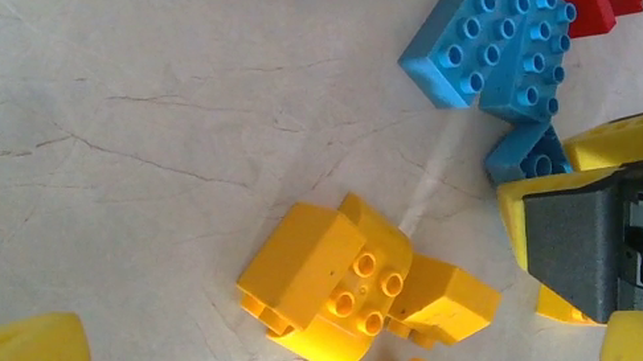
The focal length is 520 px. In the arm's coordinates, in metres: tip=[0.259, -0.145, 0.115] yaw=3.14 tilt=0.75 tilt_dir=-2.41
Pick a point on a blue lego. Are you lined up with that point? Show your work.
Blue lego: at (528, 154)
Where the gripper would land, going straight down: (176, 255)
Offset right in the image ≈ 0.163 m
Offset up in the image ≈ 0.032 m
Image right, in the arm's axes = (cos(yaw), sin(yaw)) = (cos(3.14), sin(3.14)) = (-1.000, 0.002)
Image up, in the arm's axes = (-sin(yaw), cos(yaw)) = (-0.002, -1.000)
Move = offset right × image right + offset up × image up = 0.163 × (-1.000, 0.002) + 0.032 × (-0.002, -1.000) = (-0.163, -0.032) m
Target = tip + move = (0.259, -0.145) + (-0.163, -0.032) = (0.096, -0.177) m
Length of the move = √((-0.163)² + (-0.032)²) = 0.166 m
Lined up (within 0.02 m)? 0.166 ≥ 0.02, so no
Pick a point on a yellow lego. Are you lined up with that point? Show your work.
Yellow lego: at (443, 306)
Where the gripper would land, going straight down: (176, 255)
Offset right in the image ≈ 0.095 m
Offset up in the image ≈ -0.027 m
Image right, in the arm's axes = (cos(yaw), sin(yaw)) = (cos(3.14), sin(3.14)) = (-1.000, 0.002)
Image up, in the arm's axes = (-sin(yaw), cos(yaw)) = (-0.002, -1.000)
Move = offset right × image right + offset up × image up = 0.095 × (-1.000, 0.002) + (-0.027) × (-0.002, -1.000) = (-0.095, 0.027) m
Target = tip + move = (0.259, -0.145) + (-0.095, 0.027) = (0.164, -0.118) m
Length of the move = √((-0.095)² + 0.027²) = 0.099 m
Lined up (within 0.02 m)? 0.099 ≥ 0.02, so no
